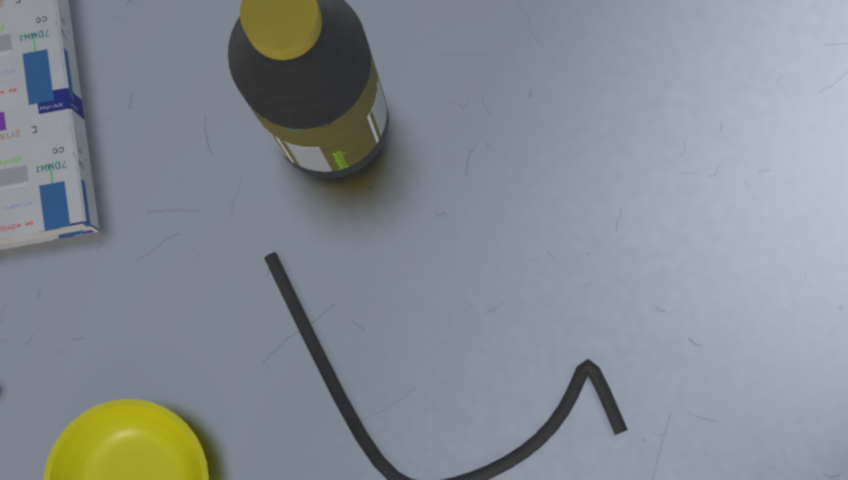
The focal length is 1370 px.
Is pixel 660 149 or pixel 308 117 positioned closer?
pixel 308 117

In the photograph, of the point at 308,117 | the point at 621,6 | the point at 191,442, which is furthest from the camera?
the point at 621,6

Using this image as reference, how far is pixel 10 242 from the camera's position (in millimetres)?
675

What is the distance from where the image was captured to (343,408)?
64.8 cm

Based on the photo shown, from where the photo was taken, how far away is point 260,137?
26.77 inches

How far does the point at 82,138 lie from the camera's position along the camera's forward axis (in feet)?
2.219

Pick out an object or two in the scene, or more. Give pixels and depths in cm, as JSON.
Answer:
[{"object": "bottle", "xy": [310, 82], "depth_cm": 54.9}]

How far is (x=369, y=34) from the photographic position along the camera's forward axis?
2.251 ft

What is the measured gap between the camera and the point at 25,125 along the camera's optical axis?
2.180 ft

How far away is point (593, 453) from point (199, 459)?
184 millimetres

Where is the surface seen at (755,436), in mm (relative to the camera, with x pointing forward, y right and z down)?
(641, 156, 92)

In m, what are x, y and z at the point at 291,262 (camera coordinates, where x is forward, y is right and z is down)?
(0.668, -0.065, 0.011)

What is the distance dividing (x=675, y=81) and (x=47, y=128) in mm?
308

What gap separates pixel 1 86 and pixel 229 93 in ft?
0.362

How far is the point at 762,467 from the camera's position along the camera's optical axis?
63.9 cm

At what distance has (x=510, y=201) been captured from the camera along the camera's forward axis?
2.189ft

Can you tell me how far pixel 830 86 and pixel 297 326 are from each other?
0.285 meters

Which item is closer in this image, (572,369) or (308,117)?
(308,117)
